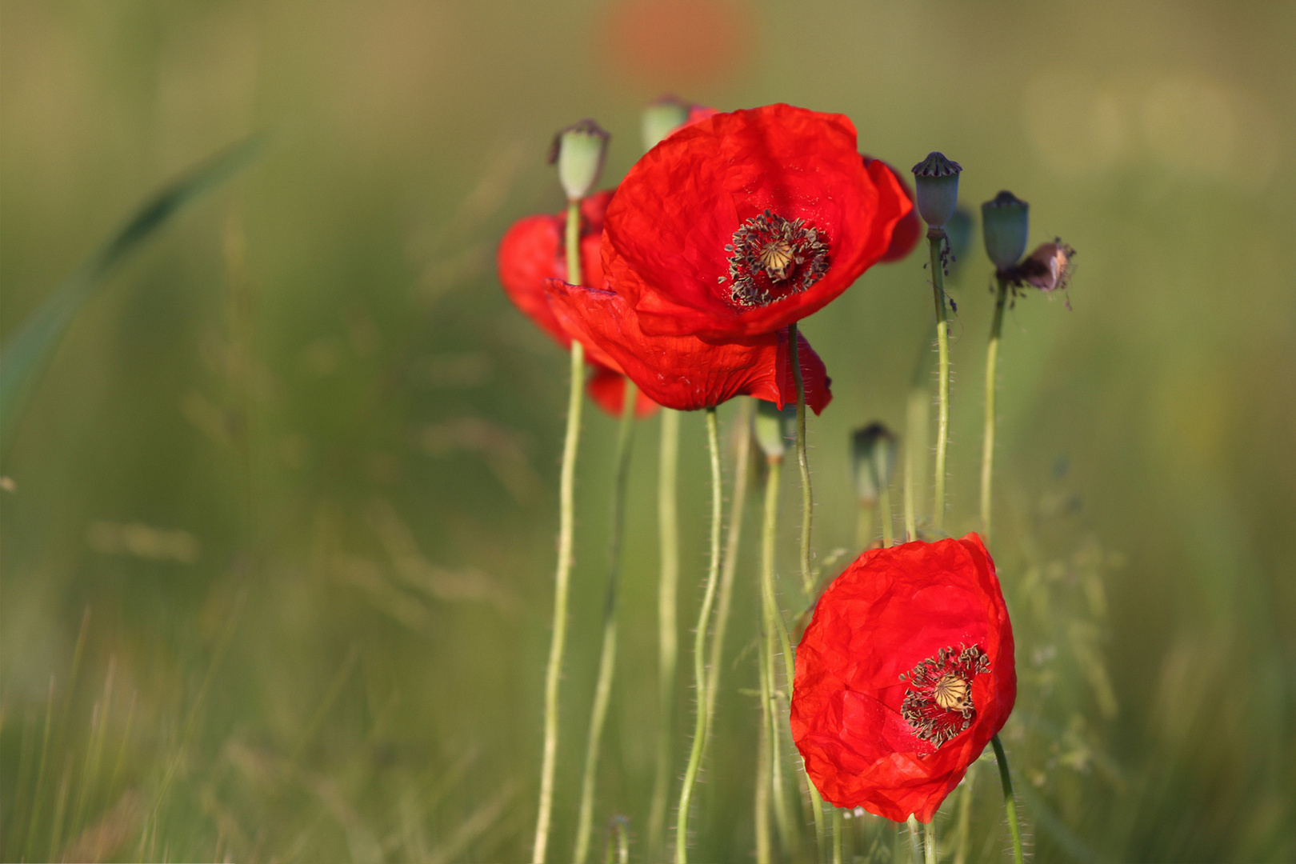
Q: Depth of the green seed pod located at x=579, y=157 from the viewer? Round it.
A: around 37 cm
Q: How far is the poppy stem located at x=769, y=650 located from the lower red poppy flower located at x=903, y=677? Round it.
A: around 3 cm
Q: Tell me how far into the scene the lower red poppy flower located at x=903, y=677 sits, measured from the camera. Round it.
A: around 36 cm
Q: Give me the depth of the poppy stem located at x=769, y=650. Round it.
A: around 37 cm
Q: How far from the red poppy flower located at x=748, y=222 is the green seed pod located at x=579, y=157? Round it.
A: around 4 cm
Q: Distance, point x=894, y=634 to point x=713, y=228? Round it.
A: around 10 cm
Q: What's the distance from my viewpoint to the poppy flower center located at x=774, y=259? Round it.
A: around 35 cm
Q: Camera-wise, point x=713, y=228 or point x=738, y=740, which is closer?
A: point x=713, y=228
